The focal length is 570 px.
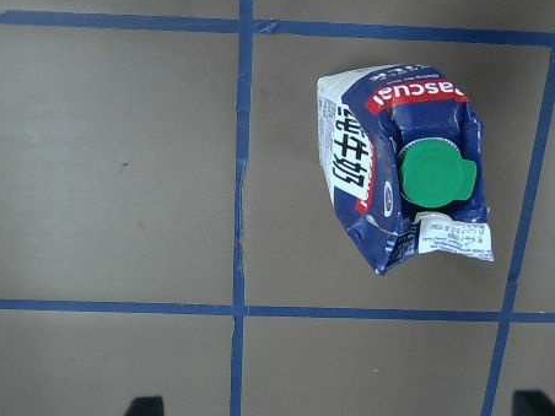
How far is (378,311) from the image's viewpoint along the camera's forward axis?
0.503 meters

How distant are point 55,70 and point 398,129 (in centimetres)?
28.3

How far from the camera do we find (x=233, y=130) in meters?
0.447

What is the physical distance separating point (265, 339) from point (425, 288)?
0.148 m

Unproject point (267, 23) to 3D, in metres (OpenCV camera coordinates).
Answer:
(-0.008, -0.136, 0.419)

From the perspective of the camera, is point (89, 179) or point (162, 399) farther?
point (162, 399)

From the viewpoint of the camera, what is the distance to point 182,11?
0.416 metres

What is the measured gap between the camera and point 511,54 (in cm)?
42.7

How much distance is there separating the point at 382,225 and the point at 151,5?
0.826 feet

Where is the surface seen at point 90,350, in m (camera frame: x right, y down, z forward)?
(-0.167, 0.127, 0.516)

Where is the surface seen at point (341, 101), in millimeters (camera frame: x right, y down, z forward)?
(38, -63, 336)

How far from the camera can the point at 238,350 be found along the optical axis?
1.694ft

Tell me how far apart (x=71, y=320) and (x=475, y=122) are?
1.274 feet

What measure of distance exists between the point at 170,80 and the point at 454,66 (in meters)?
0.216

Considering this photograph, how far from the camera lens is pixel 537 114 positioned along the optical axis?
0.442m

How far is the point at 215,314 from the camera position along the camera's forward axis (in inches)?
19.80

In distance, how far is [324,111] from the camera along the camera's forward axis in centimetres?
39.7

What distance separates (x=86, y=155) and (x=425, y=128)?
0.943 feet

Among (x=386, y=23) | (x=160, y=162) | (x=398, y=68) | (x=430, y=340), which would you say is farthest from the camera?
(x=430, y=340)

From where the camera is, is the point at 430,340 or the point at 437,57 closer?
the point at 437,57

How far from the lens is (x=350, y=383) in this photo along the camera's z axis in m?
0.529

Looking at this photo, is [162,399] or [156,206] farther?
[162,399]

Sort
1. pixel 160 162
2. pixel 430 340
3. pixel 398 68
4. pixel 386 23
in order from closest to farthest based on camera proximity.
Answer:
pixel 398 68
pixel 386 23
pixel 160 162
pixel 430 340
